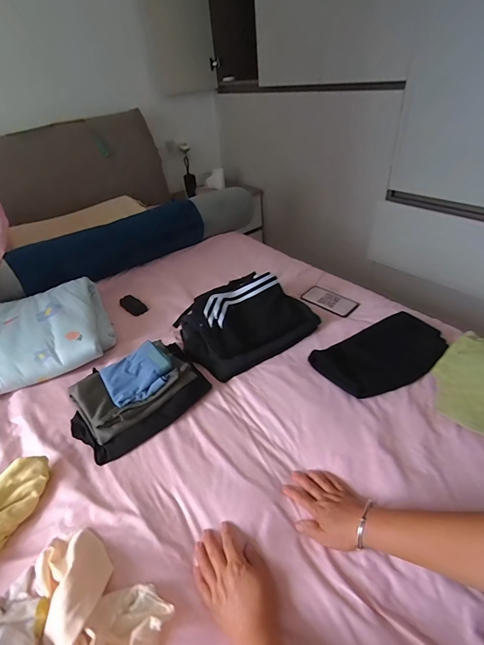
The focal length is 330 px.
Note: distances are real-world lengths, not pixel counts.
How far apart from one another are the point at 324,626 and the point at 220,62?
8.300ft

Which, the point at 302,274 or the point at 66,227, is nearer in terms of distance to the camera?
the point at 302,274

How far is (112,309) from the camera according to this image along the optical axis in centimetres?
108.3

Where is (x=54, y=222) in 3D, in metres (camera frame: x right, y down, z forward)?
(-0.817, -0.437, 1.454)

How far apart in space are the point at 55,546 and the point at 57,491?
0.109m

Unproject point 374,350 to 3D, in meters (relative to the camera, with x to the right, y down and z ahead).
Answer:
(0.321, 0.068, 0.806)

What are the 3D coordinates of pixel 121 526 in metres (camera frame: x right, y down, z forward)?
(-0.196, 0.334, 0.544)

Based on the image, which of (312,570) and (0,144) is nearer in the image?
(312,570)

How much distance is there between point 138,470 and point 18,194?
1586mm

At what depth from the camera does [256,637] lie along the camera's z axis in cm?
39.1

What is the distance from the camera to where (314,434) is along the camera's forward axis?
66.2cm

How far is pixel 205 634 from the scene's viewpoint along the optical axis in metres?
0.450

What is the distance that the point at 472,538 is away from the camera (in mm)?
389

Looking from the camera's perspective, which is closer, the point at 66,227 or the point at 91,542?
the point at 91,542

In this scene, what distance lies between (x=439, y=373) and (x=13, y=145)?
186.0 centimetres

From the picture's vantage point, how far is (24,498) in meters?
0.569

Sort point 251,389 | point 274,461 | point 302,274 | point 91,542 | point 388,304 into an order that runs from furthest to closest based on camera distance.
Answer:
point 302,274 → point 388,304 → point 251,389 → point 274,461 → point 91,542

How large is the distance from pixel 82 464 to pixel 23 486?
0.317 feet

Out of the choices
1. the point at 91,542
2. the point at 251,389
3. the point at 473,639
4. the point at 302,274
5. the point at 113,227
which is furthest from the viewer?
the point at 113,227

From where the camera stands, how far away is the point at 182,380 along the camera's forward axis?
74.0cm

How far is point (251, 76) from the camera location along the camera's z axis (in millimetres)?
1927

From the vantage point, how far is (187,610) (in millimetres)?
473

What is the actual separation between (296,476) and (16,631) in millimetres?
443
